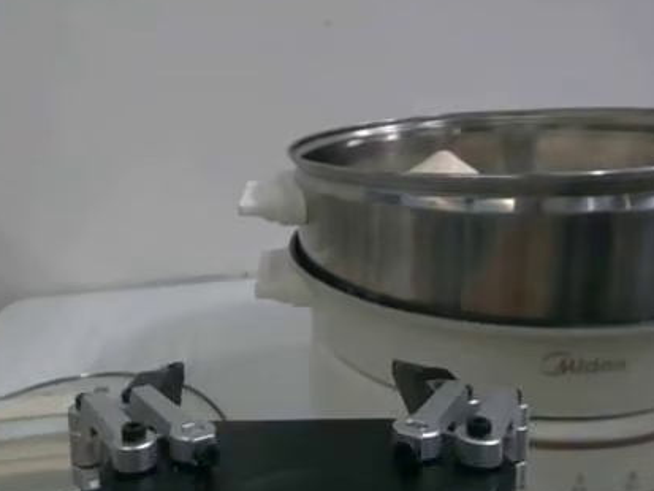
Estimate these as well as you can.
[INFO] pixel (160,95) minus pixel (572,273) depth: 0.41 m
[INFO] lens-to-pixel (59,238) distance: 0.71 m
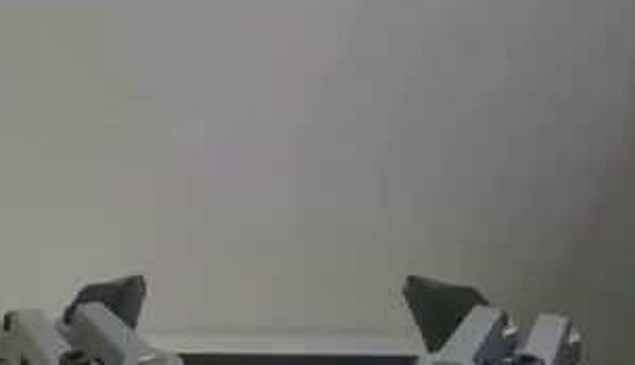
[INFO] lens-to-pixel (552,57) distance: 0.75 m
